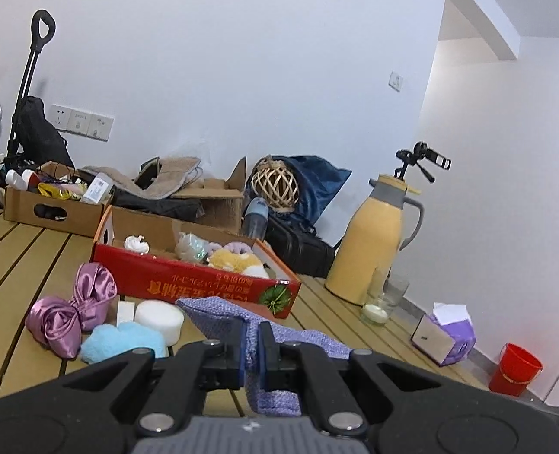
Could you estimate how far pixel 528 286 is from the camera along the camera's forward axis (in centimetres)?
169.6

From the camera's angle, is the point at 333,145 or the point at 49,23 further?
the point at 333,145

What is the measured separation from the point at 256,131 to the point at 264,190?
0.863 feet

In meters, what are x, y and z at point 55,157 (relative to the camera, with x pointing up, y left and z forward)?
(0.222, 0.660, 0.779)

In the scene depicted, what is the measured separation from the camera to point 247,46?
114.0 centimetres

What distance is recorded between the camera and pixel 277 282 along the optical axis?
499 mm

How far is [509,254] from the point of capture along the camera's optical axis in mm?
1858

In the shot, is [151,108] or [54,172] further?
[151,108]

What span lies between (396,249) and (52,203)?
2.449 ft

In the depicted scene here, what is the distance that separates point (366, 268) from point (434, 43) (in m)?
1.570

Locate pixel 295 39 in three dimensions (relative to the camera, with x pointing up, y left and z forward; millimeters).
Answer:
(797, -80, 1204)

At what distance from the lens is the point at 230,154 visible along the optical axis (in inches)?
48.86

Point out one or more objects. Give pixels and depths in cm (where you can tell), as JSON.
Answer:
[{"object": "red cardboard box", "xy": [194, 285], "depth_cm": 44.3}, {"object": "purple knit cloth", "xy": [289, 337]}]

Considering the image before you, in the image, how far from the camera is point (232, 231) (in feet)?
2.936

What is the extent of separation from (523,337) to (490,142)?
146.8 centimetres

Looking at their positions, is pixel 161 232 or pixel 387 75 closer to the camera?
pixel 161 232

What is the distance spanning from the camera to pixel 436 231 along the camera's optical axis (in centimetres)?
240.0

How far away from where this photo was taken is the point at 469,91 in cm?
229.6
